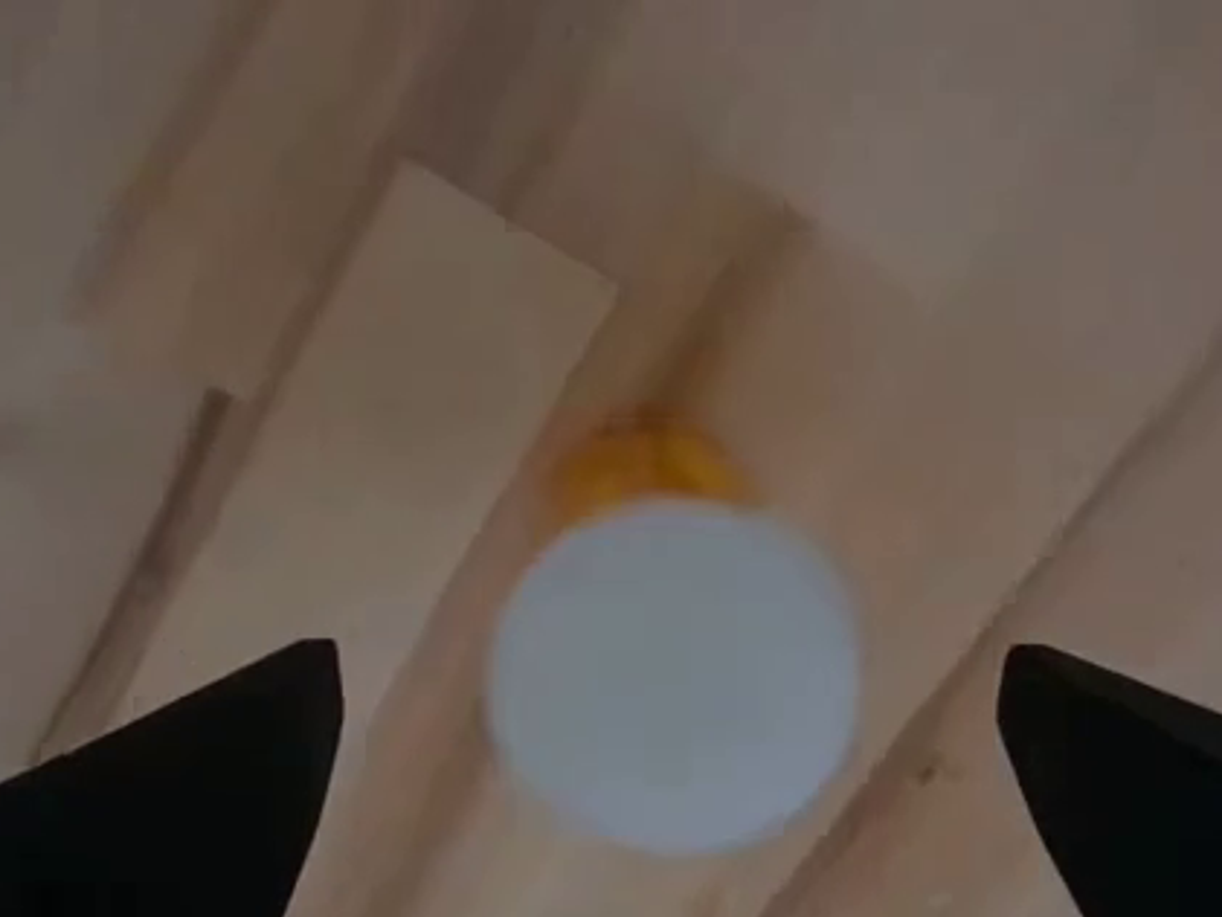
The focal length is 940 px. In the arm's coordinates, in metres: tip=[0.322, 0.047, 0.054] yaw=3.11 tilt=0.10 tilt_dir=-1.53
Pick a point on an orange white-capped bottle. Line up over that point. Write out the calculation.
Orange white-capped bottle: at (669, 665)
Where the gripper would land: (690, 688)
Offset right in the picture: about -0.002 m
Offset up in the picture: about 0.002 m
Picture right, in the arm's axes = (cos(yaw), sin(yaw)) = (cos(3.11), sin(3.11)) = (-1.000, 0.032)
Picture up, in the arm's axes = (-sin(yaw), cos(yaw)) = (-0.032, -1.000)
Move = offset right * picture right + offset up * picture up = -0.002 * (-1.000, 0.032) + 0.002 * (-0.032, -1.000) = (0.002, -0.002) m
New position = tip + move = (0.322, 0.047) + (0.002, -0.002) = (0.324, 0.045) m
Distance to move = sqrt(0.002^2 + (-0.002)^2) = 0.003 m
Lined up before moving (within 0.02 m)? 0.003 < 0.02, so yes
